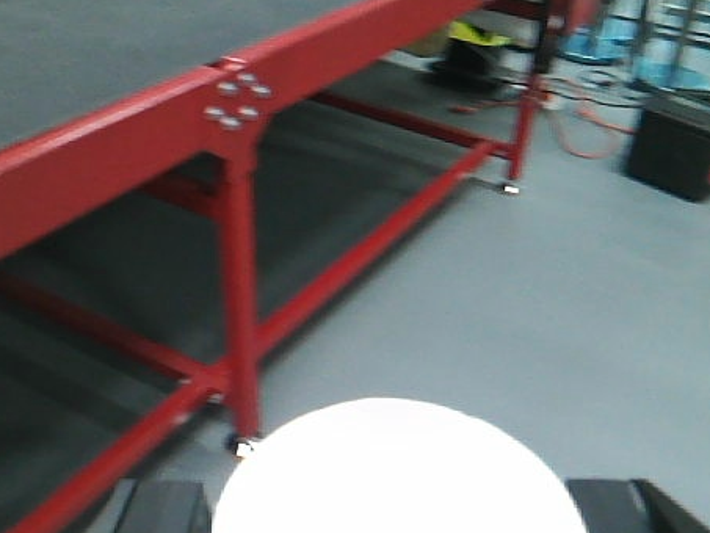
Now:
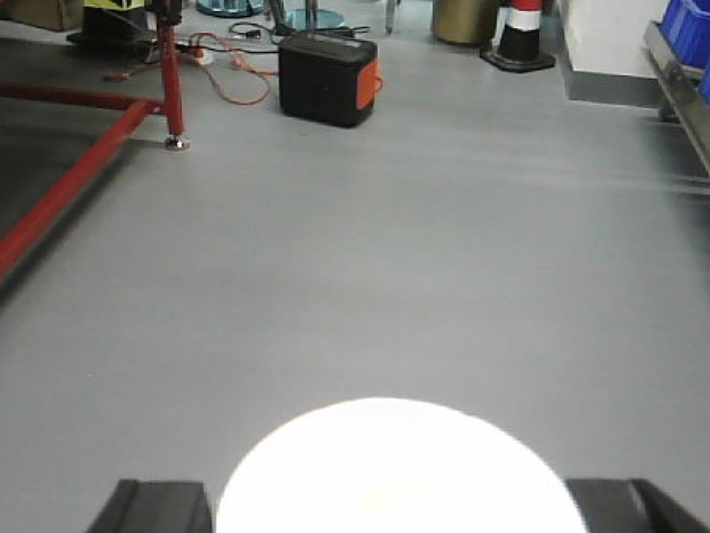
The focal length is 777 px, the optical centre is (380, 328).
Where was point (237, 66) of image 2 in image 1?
[583, 116]
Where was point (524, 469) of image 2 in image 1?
on the gripper
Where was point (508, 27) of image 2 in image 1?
out of view
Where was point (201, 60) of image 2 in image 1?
[547, 104]
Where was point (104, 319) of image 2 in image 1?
[410, 336]
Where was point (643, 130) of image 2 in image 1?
out of view
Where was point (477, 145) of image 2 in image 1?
out of view
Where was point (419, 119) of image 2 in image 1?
out of view
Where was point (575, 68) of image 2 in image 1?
out of view
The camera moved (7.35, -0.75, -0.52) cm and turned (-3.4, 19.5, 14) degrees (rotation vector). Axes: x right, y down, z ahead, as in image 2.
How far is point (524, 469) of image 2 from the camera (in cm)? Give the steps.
Same point in image 1: it moves with the camera, so can't triangulate
Depth ~ 11.0 cm
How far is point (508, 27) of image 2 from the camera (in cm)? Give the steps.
Same point in image 1: out of view, so can't triangulate
Depth ~ 326.3 cm
